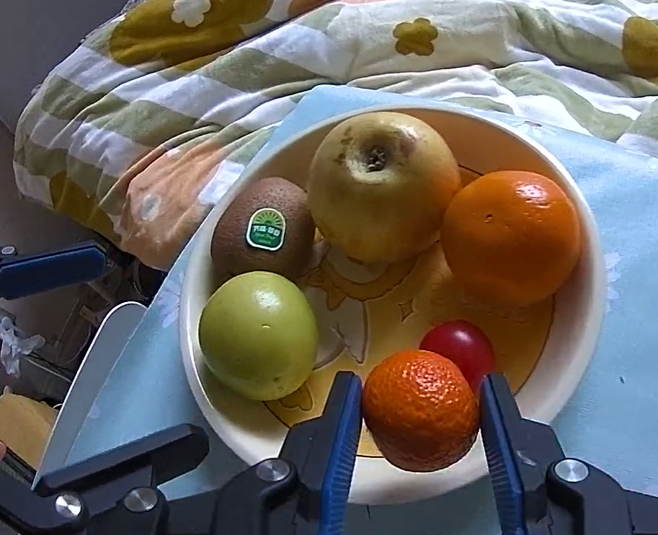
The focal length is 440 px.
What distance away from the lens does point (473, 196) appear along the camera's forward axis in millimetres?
169

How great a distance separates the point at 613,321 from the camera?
0.173m

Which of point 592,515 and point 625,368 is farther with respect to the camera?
point 625,368

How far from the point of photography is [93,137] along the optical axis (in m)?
0.704

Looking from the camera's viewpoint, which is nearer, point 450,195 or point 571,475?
point 571,475

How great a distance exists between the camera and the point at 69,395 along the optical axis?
214mm

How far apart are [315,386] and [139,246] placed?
21.52 inches

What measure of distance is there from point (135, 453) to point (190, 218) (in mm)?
514

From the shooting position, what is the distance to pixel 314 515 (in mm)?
73

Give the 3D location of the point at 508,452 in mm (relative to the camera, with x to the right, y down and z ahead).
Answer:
(36, 39, 81)

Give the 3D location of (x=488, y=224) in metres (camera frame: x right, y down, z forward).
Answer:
(0.060, -0.016, 0.159)

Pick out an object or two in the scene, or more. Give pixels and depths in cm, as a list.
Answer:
- cherry tomato (459, 346): 16.3 cm
- green apple (259, 335): 16.9 cm
- bowl (588, 288): 15.2 cm
- kiwi (262, 226): 21.2 cm
- yellow apple (383, 195): 17.8 cm
- small mandarin (421, 409): 10.7 cm

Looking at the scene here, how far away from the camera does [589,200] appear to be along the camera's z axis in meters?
0.205

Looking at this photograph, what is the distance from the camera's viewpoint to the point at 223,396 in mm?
193

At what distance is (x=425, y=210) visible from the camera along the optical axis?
182mm

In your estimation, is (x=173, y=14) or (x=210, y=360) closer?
(x=210, y=360)

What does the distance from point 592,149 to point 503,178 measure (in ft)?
0.341

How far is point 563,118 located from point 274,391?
42.6 centimetres
